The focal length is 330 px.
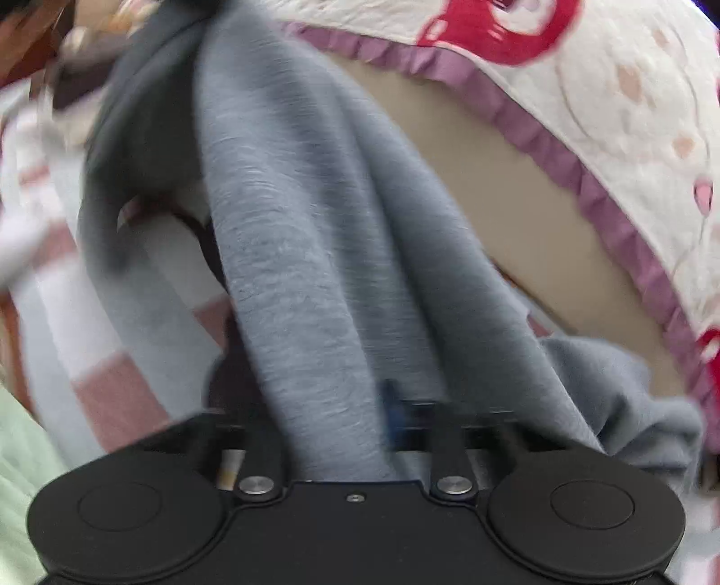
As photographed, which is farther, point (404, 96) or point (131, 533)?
point (404, 96)

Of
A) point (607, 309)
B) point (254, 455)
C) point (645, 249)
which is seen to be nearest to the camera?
point (254, 455)

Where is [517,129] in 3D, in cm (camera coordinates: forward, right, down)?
(34.4, 19.7, -22.9)

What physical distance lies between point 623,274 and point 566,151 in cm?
18.0

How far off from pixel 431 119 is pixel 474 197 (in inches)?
5.41

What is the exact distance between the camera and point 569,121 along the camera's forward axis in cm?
29.8

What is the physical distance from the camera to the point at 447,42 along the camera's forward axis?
1.035 feet

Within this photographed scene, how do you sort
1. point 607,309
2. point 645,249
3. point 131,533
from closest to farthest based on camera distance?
1. point 131,533
2. point 645,249
3. point 607,309

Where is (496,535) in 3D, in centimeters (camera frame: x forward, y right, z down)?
(4.2, 2.2, 3.7)

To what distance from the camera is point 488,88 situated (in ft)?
1.06

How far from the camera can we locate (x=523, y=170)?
1.273 feet

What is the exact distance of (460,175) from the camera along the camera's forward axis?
457 mm

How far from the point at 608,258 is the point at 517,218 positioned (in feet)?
0.48

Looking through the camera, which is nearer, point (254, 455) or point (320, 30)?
point (254, 455)

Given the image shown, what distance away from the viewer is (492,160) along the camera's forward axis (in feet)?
1.35

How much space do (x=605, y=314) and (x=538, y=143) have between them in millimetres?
256

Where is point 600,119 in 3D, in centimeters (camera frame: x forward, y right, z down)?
(27.1, 28.3, -22.7)

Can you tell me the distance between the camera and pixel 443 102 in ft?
1.35

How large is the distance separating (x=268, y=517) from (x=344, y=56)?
2.077ft

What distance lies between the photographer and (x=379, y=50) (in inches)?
16.50

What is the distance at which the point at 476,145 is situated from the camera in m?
0.42

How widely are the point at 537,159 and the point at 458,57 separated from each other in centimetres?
16.5

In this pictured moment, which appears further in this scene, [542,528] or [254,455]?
[254,455]
